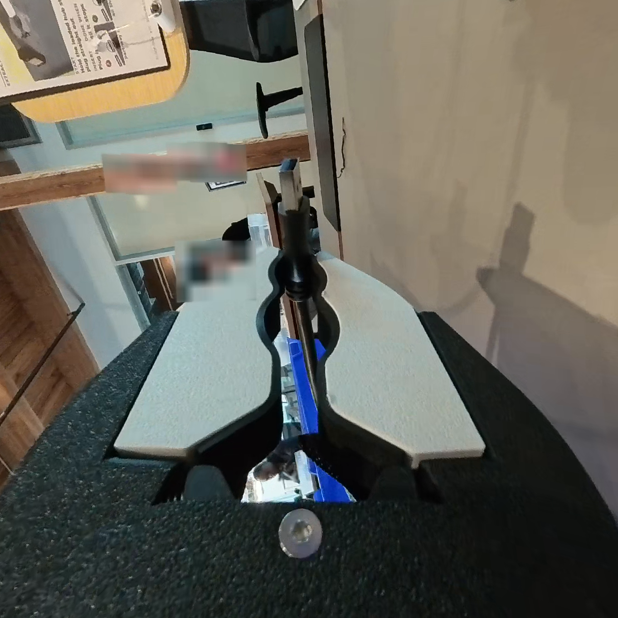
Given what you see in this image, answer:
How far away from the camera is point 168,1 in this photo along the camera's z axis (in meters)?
0.341

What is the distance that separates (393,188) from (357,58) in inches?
4.83

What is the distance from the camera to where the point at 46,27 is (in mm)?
365

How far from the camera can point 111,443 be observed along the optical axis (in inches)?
2.55

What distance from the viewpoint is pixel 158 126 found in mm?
3328

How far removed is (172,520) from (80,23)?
0.507 m

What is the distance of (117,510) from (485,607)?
0.050 m

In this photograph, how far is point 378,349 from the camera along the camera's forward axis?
0.084m

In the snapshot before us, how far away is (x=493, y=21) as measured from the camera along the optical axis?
0.141m

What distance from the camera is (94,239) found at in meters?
3.740

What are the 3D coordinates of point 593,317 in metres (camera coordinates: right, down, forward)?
(0.101, 0.002, 0.133)

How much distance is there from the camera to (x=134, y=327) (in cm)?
436.5

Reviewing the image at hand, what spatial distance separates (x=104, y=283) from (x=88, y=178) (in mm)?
2004

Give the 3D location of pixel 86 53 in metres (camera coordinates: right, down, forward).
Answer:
(-0.244, -0.282, 0.374)

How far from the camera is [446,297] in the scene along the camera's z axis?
9.33 inches

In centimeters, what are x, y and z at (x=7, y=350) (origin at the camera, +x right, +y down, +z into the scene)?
(-295.8, 38.0, 356.1)

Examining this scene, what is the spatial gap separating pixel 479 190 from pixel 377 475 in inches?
6.15

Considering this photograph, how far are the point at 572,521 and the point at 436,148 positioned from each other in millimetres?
197
